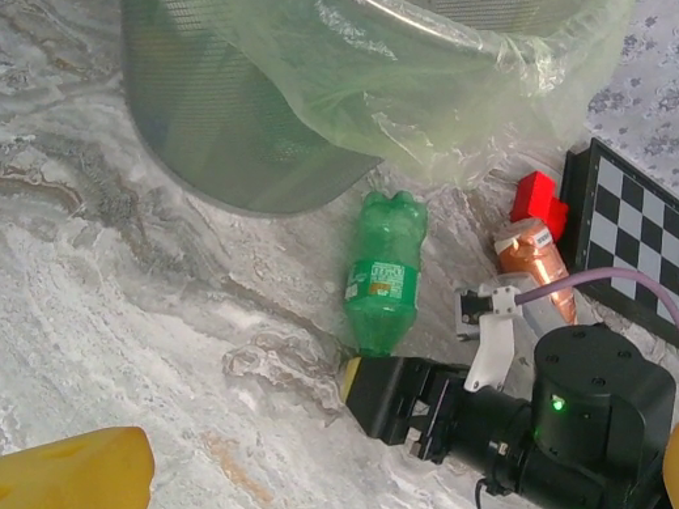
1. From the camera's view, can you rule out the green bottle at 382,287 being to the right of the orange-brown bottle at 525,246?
yes
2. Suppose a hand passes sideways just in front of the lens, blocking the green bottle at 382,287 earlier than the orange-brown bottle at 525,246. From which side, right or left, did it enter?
left
